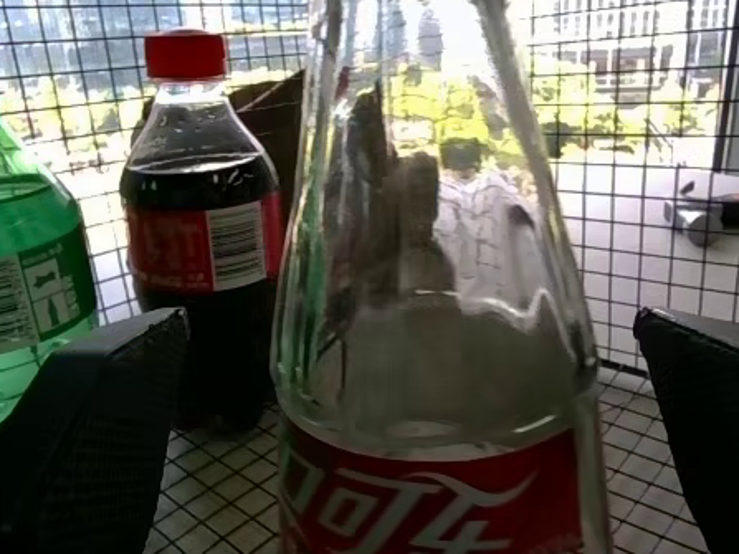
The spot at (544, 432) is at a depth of 8.0cm.
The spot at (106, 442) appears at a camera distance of 6.8cm.
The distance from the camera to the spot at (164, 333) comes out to 9.0cm.
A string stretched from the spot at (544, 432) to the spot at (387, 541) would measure 2.5cm.
